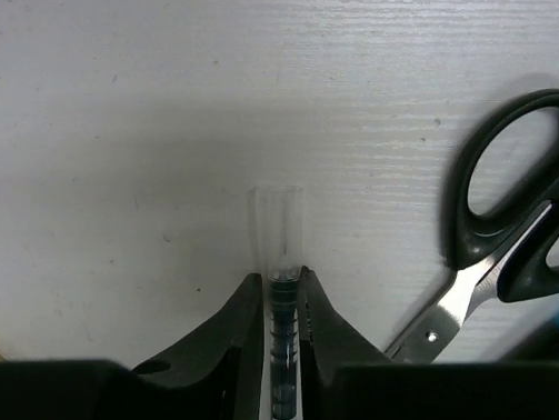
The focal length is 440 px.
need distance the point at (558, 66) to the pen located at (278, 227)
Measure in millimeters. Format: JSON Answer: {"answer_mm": 97}
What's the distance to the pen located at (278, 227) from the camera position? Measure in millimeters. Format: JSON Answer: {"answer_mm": 144}
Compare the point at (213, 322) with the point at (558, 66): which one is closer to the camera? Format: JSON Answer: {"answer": "point at (213, 322)"}
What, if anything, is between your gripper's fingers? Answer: A slim, pen-like object with a clear end and a dark section.
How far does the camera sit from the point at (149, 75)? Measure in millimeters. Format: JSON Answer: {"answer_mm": 133}
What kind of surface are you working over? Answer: A pale, wood-grained surface
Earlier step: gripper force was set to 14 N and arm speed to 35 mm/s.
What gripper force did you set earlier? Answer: 14 N
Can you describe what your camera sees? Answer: Dark gripper fingers close around a slim, pen-like object with a clear end and a dark ribbed section, on a pale surface with black-handled scissors to the right.
